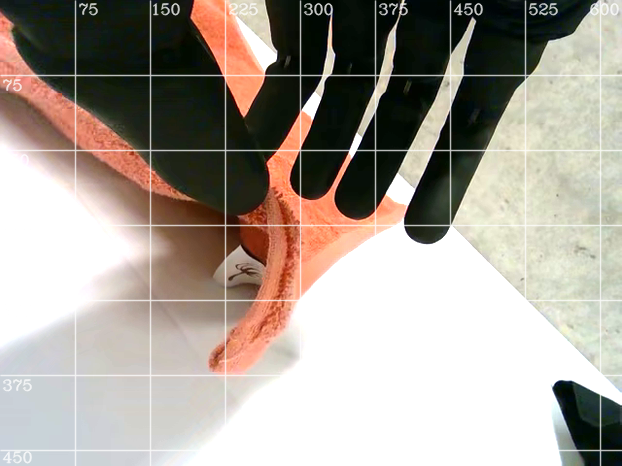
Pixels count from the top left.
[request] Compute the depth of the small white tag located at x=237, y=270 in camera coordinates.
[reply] Approx. 7.5 in.
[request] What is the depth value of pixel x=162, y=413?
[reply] Approx. 5.3 in.
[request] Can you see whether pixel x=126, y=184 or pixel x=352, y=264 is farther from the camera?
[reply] Pixel x=352, y=264.
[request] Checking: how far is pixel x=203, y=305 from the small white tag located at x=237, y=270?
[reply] Approx. 0.9 in.
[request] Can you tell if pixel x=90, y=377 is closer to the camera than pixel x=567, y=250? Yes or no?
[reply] Yes.
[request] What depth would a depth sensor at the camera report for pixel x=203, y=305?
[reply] Approx. 7.0 in.
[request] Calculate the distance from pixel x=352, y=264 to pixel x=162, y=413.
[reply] Approx. 7.4 in.
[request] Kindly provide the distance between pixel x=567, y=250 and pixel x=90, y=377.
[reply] Approx. 24.5 in.
